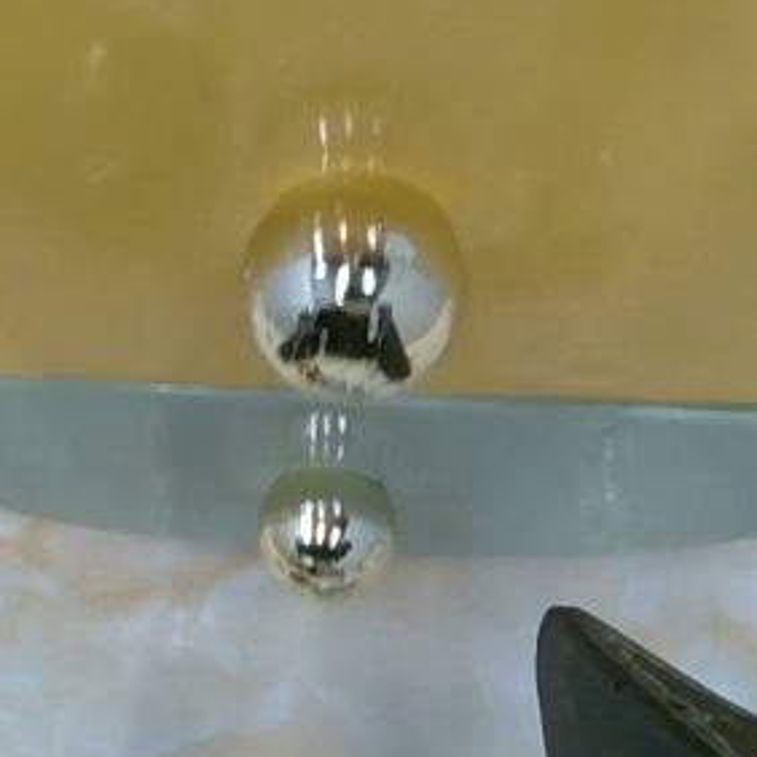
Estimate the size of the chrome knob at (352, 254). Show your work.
Physical size ~ 2.2 cm
Edge pixels: (352, 175), (352, 398)
Apparent size = 398 - 175 = 223 px
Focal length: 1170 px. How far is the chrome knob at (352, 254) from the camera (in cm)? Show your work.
Depth = focal length * physical size / apparent size = 1170 * 2.2 / 223 = 11.5 cm
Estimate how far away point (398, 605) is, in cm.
24.6
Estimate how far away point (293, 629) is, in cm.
24.5
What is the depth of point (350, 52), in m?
0.10
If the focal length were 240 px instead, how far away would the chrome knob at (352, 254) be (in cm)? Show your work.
Depth = focal length * physical size / apparent size = 240 * 2.2 / 223 = 2.4 cm
